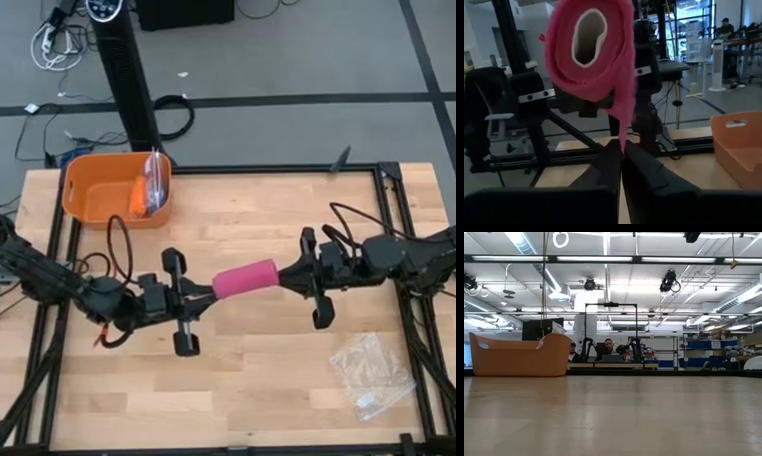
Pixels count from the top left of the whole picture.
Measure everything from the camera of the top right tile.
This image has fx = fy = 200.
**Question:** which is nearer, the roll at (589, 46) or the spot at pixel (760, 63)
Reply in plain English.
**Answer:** Weighing the roll at (589, 46) against the spot at pixel (760, 63) for camera distance, the nearer is the roll at (589, 46).

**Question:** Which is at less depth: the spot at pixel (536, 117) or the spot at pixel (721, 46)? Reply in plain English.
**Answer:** In the depth comparison of the spot at pixel (536, 117) and the spot at pixel (721, 46), the closer one is the spot at pixel (536, 117).

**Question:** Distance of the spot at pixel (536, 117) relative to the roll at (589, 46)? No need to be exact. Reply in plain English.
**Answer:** Going straight from the roll at (589, 46) to the spot at pixel (536, 117) covers 178 mm.

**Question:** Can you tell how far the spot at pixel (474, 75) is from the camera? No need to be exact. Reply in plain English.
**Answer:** The depth of the spot at pixel (474, 75) is 1834 mm.

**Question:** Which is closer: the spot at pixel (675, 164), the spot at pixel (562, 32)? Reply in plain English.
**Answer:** Between the spot at pixel (675, 164) and the spot at pixel (562, 32), the lens is nearest to the spot at pixel (562, 32).

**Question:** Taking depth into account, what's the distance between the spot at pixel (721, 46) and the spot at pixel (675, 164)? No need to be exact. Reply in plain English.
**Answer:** The spot at pixel (721, 46) and the spot at pixel (675, 164) sit about 3775 mm from each other.

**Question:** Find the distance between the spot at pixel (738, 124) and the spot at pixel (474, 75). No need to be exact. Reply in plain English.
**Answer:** The spot at pixel (474, 75) lies at a distance from the spot at pixel (738, 124) of about 2121 mm.

